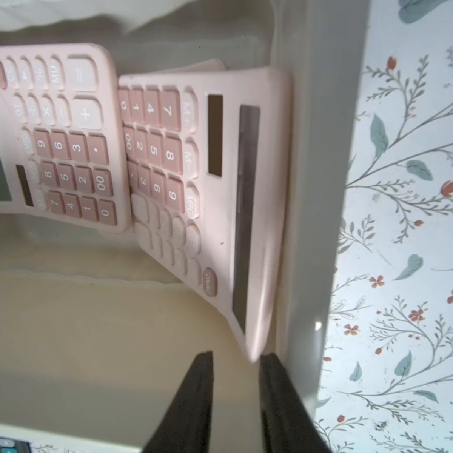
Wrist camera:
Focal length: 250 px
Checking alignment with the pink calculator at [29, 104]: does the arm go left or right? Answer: left
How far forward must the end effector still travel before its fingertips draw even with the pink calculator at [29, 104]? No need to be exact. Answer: 5 in
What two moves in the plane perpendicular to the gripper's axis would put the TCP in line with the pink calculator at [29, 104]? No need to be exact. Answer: 6 in to the left, 3 in up
